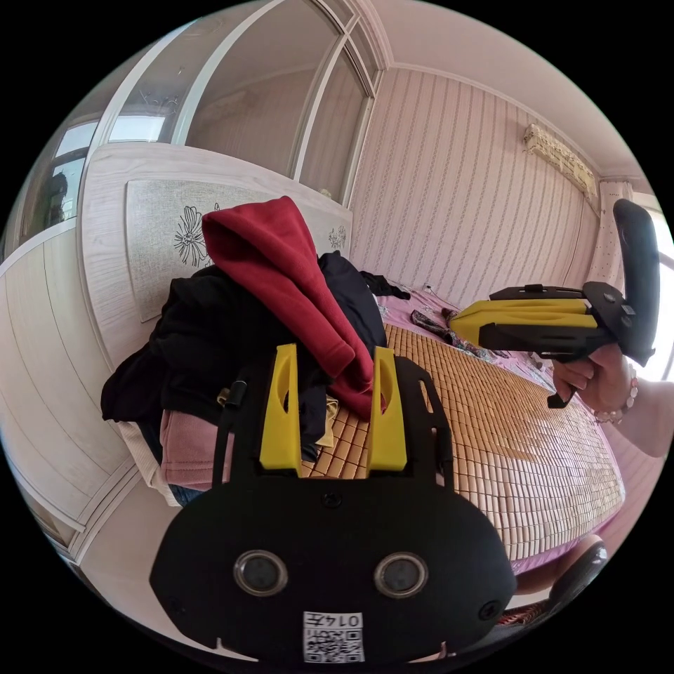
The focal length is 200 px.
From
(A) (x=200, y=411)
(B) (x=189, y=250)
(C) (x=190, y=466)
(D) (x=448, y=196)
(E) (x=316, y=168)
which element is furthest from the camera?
(D) (x=448, y=196)

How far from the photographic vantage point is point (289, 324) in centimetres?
19.7

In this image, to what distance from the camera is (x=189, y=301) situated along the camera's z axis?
18.6 centimetres

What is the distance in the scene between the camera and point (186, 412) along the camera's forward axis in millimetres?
181

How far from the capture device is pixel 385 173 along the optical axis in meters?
1.513

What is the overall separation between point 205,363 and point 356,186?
7.308 ft

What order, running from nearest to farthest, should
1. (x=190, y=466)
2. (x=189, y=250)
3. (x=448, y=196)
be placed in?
(x=190, y=466) → (x=189, y=250) → (x=448, y=196)

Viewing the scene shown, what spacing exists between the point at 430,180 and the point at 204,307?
2.244 metres

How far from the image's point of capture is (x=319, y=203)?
3.663 feet

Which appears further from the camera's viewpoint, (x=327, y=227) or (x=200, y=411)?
(x=327, y=227)

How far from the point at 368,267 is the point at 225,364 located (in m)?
2.115

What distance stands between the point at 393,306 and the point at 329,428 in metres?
1.076

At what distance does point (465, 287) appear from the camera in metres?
1.839

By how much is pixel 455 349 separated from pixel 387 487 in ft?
3.426

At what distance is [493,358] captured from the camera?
94.9 centimetres

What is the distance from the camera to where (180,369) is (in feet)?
0.581

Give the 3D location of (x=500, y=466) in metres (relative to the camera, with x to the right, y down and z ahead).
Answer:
(0.442, 0.335, 0.374)

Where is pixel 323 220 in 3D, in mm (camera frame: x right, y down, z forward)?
(-117, -859, 1221)

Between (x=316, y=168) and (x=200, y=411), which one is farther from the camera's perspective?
(x=316, y=168)

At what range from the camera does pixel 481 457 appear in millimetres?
399

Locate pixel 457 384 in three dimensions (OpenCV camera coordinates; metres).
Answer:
(0.446, 0.151, 0.669)

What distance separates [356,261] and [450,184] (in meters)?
1.309

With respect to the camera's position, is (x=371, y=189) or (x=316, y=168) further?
(x=371, y=189)
